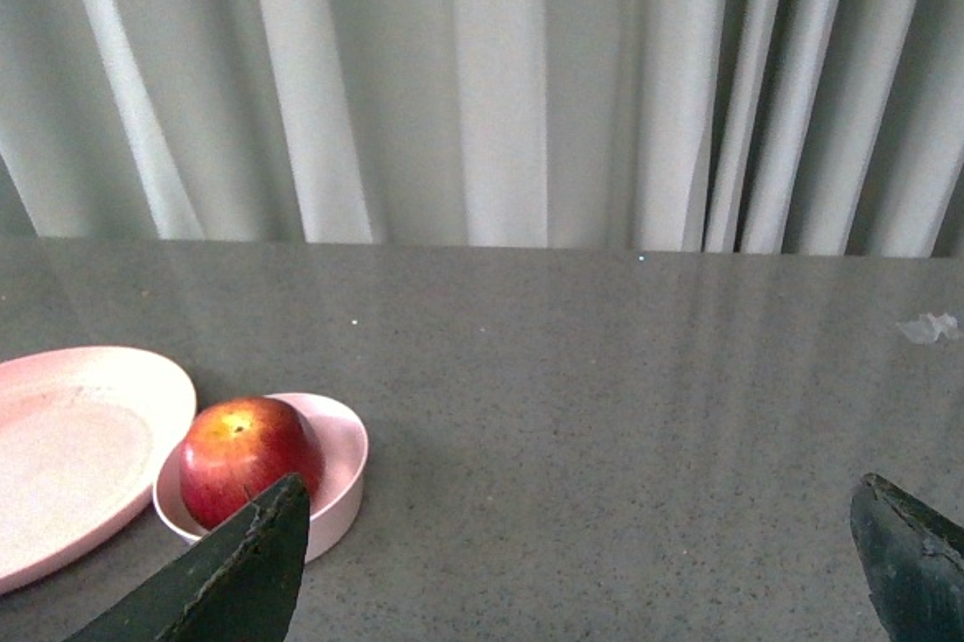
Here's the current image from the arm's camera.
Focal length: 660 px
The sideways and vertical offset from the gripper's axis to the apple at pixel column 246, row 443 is 16.0 cm left and 15.3 cm down.
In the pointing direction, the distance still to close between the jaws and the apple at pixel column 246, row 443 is 20.3 cm.
